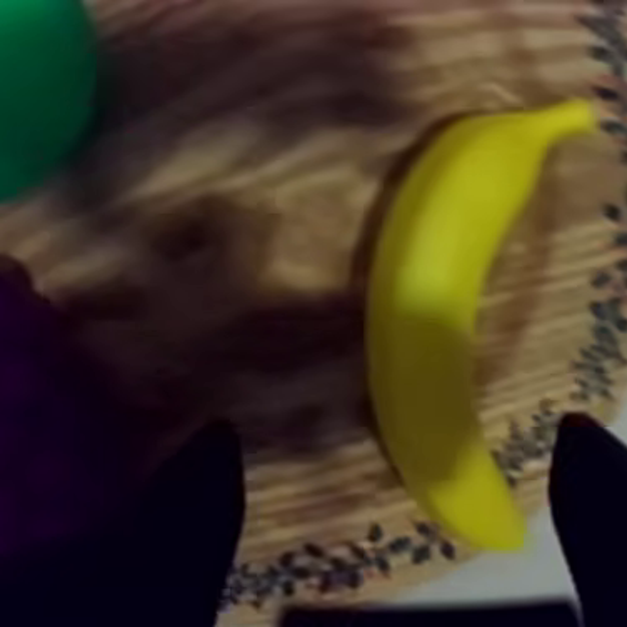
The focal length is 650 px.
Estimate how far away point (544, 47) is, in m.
0.203
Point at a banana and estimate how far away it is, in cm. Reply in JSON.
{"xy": [466, 190], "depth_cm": 18.1}
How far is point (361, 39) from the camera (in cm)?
19.2
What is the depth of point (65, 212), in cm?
18.7
